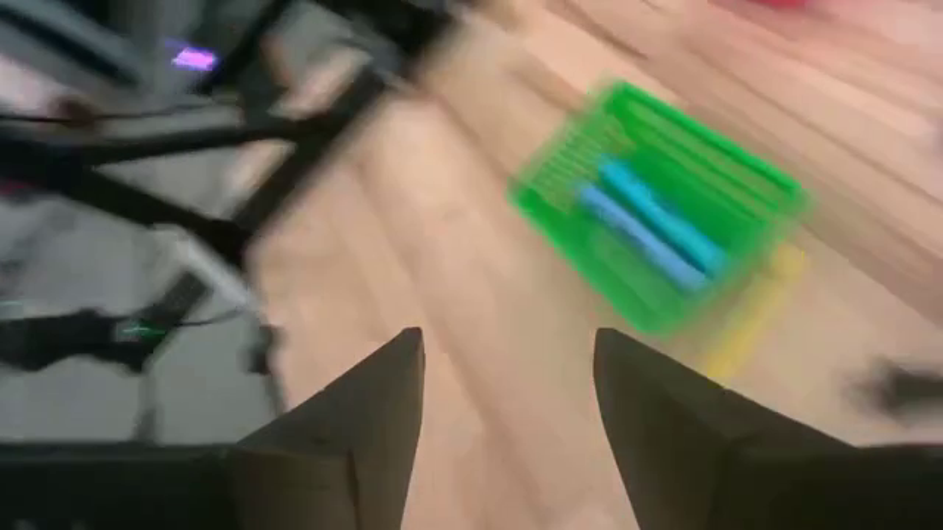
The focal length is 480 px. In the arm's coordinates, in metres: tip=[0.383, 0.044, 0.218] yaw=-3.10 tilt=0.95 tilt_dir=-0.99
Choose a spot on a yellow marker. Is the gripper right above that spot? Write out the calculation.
Yellow marker: pixel (763, 295)
Where the gripper would land: (706, 428)
Error right in the picture ≈ 0.045 m
Error up in the picture ≈ 0.075 m
Picture right, in the arm's axes = (cos(yaw), sin(yaw)) = (cos(-3.10), sin(-3.10)) = (-0.999, -0.042)
Picture up, in the arm's axes = (-sin(yaw), cos(yaw)) = (0.042, -0.999)
Move = error right × picture right + error up × picture up = 0.045 × (-0.999, -0.042) + 0.075 × (0.042, -0.999) = (-0.042, -0.077) m
Target = tip + move = (0.383, 0.044) + (-0.042, -0.077) = (0.341, -0.033) m
Length of the move = √((-0.042)² + (-0.077)²) = 0.088 m
Lined up (within 0.02 m)? 0.088 ≥ 0.02, so no
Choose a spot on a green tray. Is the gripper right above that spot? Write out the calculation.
Green tray: pixel (731, 193)
Where the gripper would land: (706, 428)
Error right in the picture ≈ 0.043 m
Error up in the picture ≈ 0.139 m
Picture right, in the arm's axes = (cos(yaw), sin(yaw)) = (cos(-3.10), sin(-3.10)) = (-0.999, -0.042)
Picture up, in the arm's axes = (-sin(yaw), cos(yaw)) = (0.042, -0.999)
Move = error right × picture right + error up × picture up = 0.043 × (-0.999, -0.042) + 0.139 × (0.042, -0.999) = (-0.037, -0.141) m
Target = tip + move = (0.383, 0.044) + (-0.037, -0.141) = (0.346, -0.097) m
Length of the move = √((-0.037)² + (-0.141)²) = 0.146 m
Lined up (within 0.02 m)? 0.146 ≥ 0.02, so no
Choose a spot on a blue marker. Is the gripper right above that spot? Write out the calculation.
Blue marker: pixel (709, 256)
Where the gripper would land: (706, 428)
Error right in the picture ≈ 0.022 m
Error up in the picture ≈ 0.098 m
Picture right, in the arm's axes = (cos(yaw), sin(yaw)) = (cos(-3.10), sin(-3.10)) = (-0.999, -0.042)
Picture up, in the arm's axes = (-sin(yaw), cos(yaw)) = (0.042, -0.999)
Move = error right × picture right + error up × picture up = 0.022 × (-0.999, -0.042) + 0.098 × (0.042, -0.999) = (-0.018, -0.099) m
Target = tip + move = (0.383, 0.044) + (-0.018, -0.099) = (0.365, -0.055) m
Length of the move = √((-0.018)² + (-0.099)²) = 0.101 m
Lined up (within 0.02 m)? 0.101 ≥ 0.02, so no
